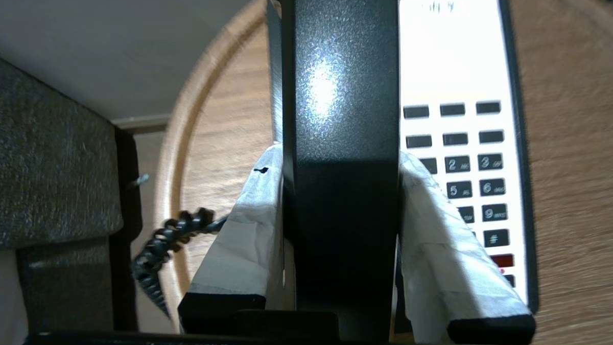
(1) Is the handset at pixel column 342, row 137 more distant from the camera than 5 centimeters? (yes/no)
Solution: Yes
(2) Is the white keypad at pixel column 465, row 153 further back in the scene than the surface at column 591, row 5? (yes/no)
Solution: No
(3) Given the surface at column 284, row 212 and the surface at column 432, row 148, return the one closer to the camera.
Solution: The surface at column 284, row 212
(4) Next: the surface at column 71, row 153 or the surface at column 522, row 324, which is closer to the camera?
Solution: The surface at column 522, row 324
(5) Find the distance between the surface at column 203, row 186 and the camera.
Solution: About 24 centimeters
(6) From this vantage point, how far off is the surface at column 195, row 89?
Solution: About 25 centimeters
